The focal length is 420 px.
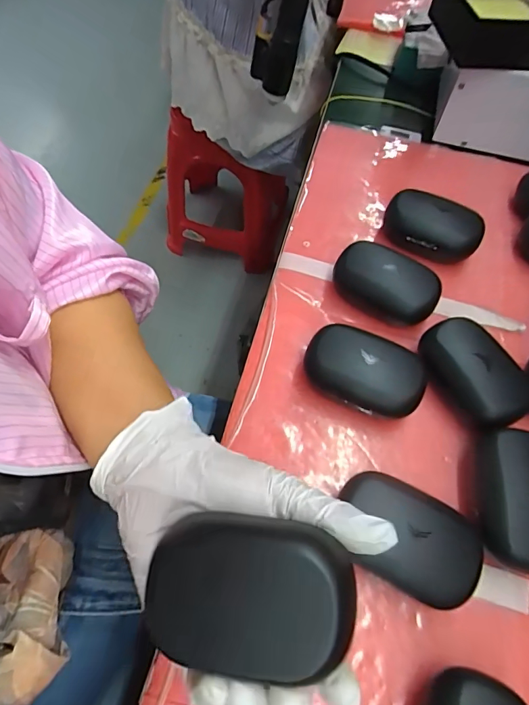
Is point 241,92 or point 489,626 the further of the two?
point 241,92

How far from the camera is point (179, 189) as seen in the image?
119.9 centimetres

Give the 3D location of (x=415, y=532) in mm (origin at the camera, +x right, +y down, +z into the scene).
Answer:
(86, 102, 236)

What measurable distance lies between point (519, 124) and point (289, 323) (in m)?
0.33

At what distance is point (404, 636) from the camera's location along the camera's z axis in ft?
0.80

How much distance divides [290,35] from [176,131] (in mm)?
667

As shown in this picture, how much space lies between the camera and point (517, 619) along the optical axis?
250 millimetres

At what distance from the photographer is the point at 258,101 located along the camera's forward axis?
33.59 inches

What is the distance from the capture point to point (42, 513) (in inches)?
8.00

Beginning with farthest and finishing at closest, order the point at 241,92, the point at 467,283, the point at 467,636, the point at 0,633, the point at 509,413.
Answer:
the point at 241,92
the point at 467,283
the point at 509,413
the point at 467,636
the point at 0,633

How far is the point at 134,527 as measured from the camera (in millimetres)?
199

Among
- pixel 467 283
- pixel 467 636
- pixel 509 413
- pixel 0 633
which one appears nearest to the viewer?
pixel 0 633

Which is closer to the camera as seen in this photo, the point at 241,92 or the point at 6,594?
the point at 6,594

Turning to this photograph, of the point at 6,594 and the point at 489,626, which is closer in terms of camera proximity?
the point at 6,594

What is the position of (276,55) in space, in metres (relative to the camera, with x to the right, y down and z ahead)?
(0.014, -0.355, 0.498)

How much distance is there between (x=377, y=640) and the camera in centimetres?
24.0

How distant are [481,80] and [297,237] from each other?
9.40 inches

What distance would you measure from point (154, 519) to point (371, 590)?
0.476 ft

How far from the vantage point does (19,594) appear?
20.1 cm

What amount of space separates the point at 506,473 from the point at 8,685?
28.6 cm

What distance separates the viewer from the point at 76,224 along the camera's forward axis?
273mm

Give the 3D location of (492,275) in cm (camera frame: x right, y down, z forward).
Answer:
(21.3, -7.3, 39.0)

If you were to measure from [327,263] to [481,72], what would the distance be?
242mm
